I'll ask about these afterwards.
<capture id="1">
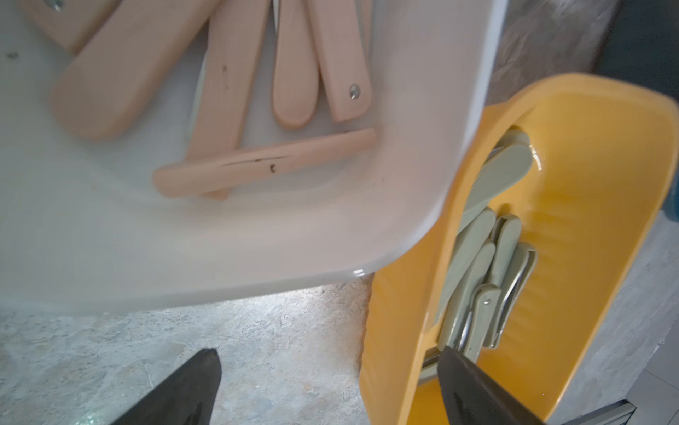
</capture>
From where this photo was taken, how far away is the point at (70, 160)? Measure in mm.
roughly 99mm
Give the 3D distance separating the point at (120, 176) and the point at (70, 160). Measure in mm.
roughly 17mm
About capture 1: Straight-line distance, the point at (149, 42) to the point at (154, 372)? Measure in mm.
roughly 164mm
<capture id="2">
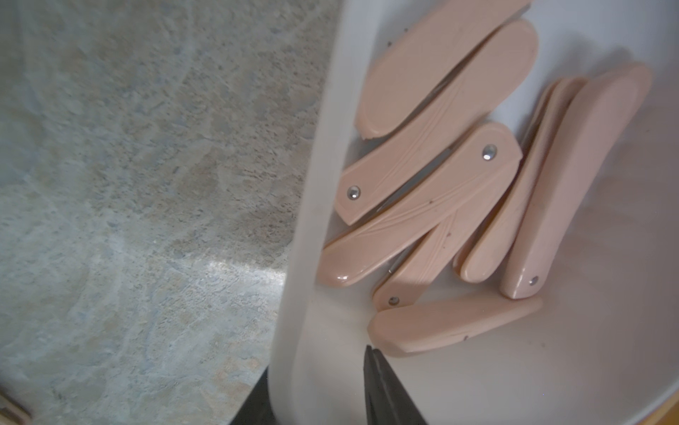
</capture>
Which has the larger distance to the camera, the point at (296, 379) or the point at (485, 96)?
the point at (485, 96)
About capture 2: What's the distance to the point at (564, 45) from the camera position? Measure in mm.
roughly 103mm
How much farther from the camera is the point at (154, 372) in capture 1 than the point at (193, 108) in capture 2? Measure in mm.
54mm
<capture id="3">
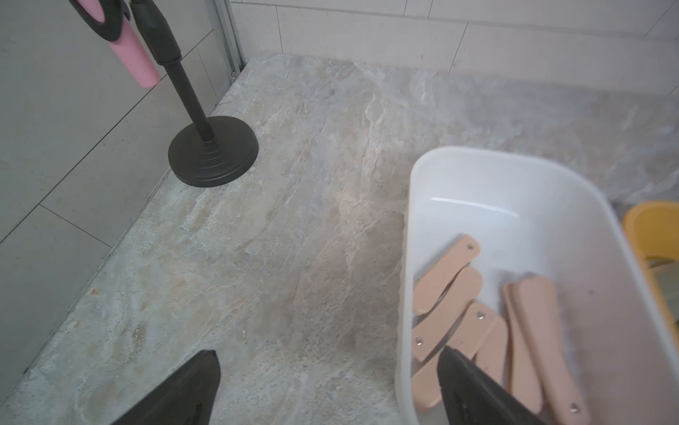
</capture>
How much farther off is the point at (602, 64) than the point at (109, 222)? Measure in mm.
roughly 96mm
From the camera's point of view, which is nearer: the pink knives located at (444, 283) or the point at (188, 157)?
the pink knives located at (444, 283)
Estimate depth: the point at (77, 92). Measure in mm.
roughly 244mm
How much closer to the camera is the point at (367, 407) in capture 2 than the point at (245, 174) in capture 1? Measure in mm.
27mm
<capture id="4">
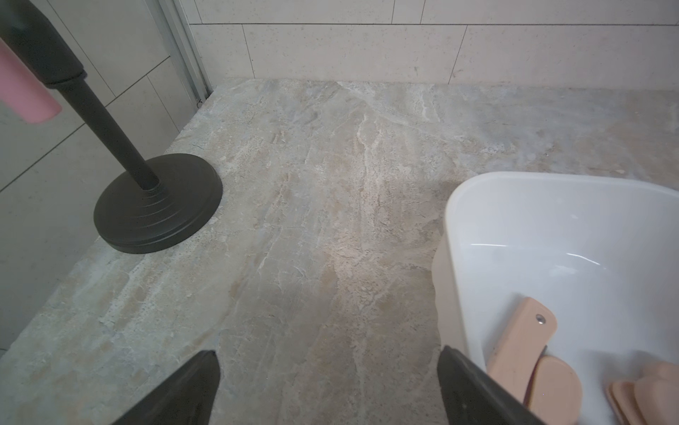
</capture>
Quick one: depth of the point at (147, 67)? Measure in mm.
roughly 334mm
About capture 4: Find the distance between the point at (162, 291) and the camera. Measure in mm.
roughly 185mm
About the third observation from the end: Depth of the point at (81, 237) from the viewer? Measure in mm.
roughly 100mm
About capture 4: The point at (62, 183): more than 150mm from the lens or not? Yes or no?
yes
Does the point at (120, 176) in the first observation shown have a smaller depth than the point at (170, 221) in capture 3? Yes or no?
yes
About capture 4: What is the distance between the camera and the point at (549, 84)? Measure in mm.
roughly 349mm
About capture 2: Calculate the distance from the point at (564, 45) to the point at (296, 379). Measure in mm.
roughly 163mm
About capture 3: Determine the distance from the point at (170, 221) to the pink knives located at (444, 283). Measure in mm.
roughly 296mm
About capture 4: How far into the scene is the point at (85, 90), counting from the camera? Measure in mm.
roughly 164mm
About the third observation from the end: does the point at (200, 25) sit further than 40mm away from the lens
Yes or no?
yes
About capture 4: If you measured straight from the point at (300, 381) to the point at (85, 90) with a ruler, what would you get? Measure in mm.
roughly 234mm
